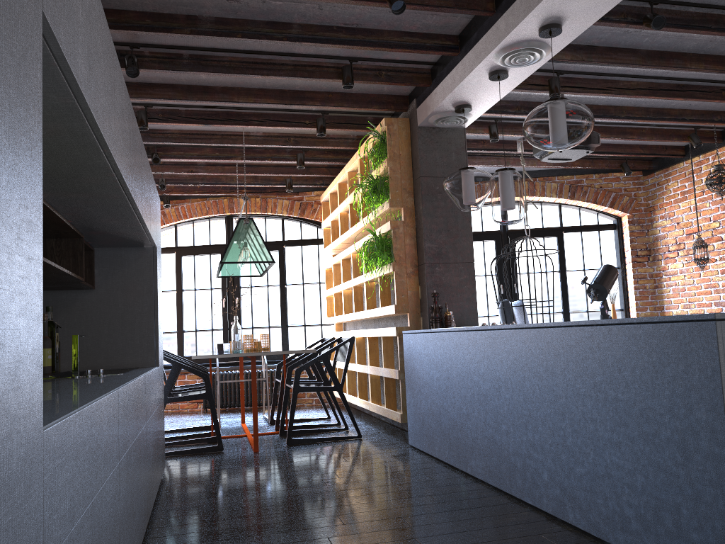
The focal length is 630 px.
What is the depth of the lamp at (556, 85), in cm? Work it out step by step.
Edges: (556, 74), (560, 98)
True span ≈ 18.9 cm
Apparent span = √((560 − 556)² + (98 − 74)²) = 24 px
Depth = focal length × true span ÷ apparent span = 630 × 18.9 ÷ 24 = 496.1 cm
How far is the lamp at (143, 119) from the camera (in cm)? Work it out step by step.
Edges: (141, 108), (143, 131)
True span ≈ 18.8 cm
Apparent span = √((143 − 141)² + (131 − 108)²) = 23 px
Depth = focal length × true span ÷ apparent span = 630 × 18.8 ÷ 23 = 515.0 cm
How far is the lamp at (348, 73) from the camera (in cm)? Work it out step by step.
Edges: (349, 60), (350, 89)
True span ≈ 20.0 cm
Apparent span = √((350 − 349)² + (89 − 60)²) = 29 px
Depth = focal length × true span ÷ apparent span = 630 × 20.0 ÷ 29 = 434.5 cm
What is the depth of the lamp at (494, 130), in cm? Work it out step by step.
Edges: (494, 121), (496, 142)
True span ≈ 19.2 cm
Apparent span = √((496 − 494)² + (142 − 121)²) = 21 px
Depth = focal length × true span ÷ apparent span = 630 × 19.2 ÷ 21 = 576.0 cm
